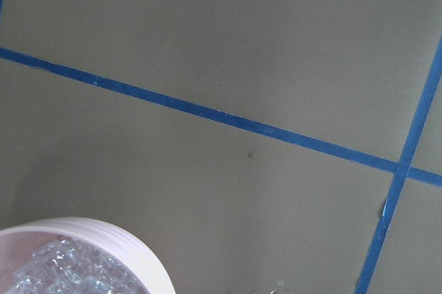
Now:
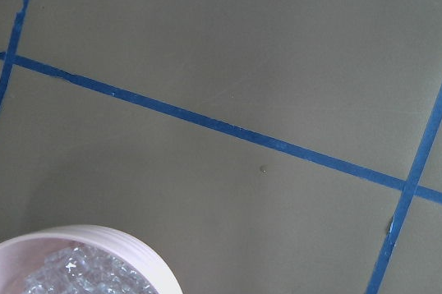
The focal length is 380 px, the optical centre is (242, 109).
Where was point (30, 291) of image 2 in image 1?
[18, 285]
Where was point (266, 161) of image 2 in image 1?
[254, 147]
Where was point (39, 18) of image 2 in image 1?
[17, 7]
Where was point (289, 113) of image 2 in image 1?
[276, 97]
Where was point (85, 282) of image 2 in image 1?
[74, 275]
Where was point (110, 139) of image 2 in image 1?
[94, 129]
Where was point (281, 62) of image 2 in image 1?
[266, 44]
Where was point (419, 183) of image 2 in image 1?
[411, 164]
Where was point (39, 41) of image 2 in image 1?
[17, 31]
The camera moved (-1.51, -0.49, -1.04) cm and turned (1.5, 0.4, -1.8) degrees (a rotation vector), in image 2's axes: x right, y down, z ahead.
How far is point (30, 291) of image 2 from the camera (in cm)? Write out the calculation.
Same point in image 1: (18, 285)
Lens distortion: small
With the camera's turn undone = (18, 285) rotated by (-1.5, -0.4, 1.8) degrees = (6, 291)
Disparity in x = 6 − 30 = -24 px
Pixels from centre = 6 − 242 = -236 px
Depth = (focal length × move right − pixels from centre × move ahead) / disparity = (380 × (-1.51) − (-236) × (-1.04)) / (-24) = (-573.8 − 245.44) / (-24) = -819.24 / (-24) = 34.1 cm
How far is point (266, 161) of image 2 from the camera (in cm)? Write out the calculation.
Same point in image 1: (254, 147)
Lens distortion: small
With the camera's turn undone = (254, 147) rotated by (-1.5, -0.4, 1.8) degrees = (250, 157)
Disparity in x = 250 − 266 = -16 px
Pixels from centre = 250 − 242 = 8 px
Depth = (focal length × move right − pixels from centre × move ahead) / disparity = (380 × (-1.51) − 8 × (-1.04)) / (-16) = (-573.8 − (-8.32)) / (-16) = -565.48 / (-16) = 35.3 cm
